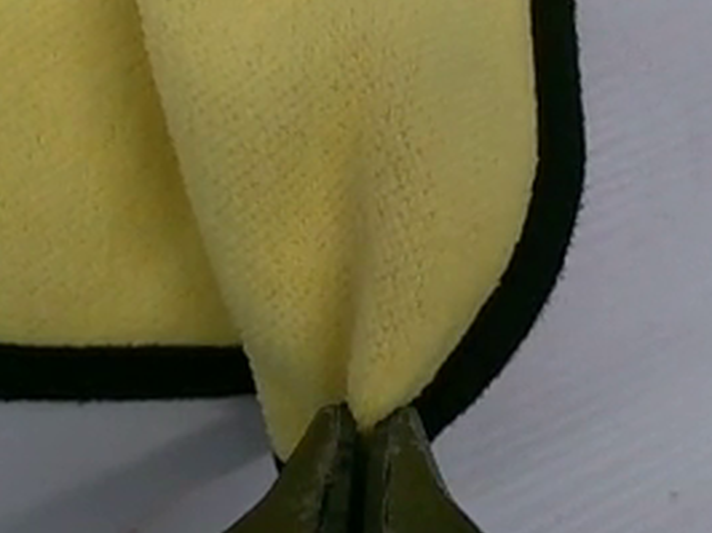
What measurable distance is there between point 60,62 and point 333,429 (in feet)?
0.22

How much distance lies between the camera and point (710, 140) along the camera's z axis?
7.69 inches

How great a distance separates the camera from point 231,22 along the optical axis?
150 millimetres

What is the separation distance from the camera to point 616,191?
19.0 cm

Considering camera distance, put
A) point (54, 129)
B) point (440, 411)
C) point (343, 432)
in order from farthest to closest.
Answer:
point (440, 411), point (54, 129), point (343, 432)

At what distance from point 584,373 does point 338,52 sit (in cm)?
8.0

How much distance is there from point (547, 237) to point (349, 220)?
1.88 inches

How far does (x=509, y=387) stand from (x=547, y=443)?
0.56 inches

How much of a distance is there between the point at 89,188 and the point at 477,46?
64 millimetres

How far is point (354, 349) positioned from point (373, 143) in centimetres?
3.0

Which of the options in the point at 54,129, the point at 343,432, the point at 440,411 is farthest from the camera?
the point at 440,411

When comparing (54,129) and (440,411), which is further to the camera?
(440,411)

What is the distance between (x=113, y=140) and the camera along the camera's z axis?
0.16 metres

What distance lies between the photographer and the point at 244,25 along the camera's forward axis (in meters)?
0.15

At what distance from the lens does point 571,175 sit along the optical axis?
0.18 meters

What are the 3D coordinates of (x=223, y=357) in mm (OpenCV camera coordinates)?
(-21, 14, 168)

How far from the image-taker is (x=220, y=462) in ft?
0.57

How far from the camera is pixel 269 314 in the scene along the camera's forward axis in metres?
0.15

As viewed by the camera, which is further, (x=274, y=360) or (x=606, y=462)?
(x=606, y=462)

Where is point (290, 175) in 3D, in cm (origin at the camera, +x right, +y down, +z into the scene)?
(-0.9, -1.3, 15.0)

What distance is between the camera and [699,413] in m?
0.20

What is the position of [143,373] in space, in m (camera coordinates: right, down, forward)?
(-0.033, 0.017, 0.165)
